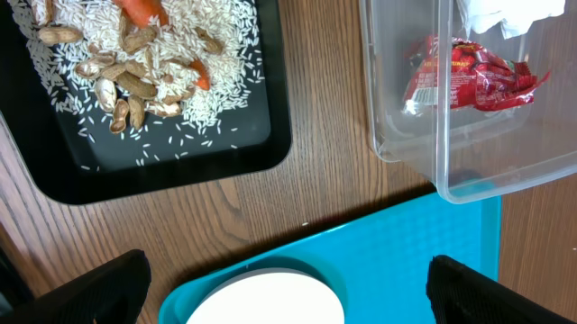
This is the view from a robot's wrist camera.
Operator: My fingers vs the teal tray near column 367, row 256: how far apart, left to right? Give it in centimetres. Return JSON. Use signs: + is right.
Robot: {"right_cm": 9.2}
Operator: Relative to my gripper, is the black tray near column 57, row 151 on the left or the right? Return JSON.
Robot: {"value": "left"}
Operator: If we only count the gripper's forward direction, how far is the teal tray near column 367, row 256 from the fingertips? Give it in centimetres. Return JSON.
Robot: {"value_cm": 19.2}
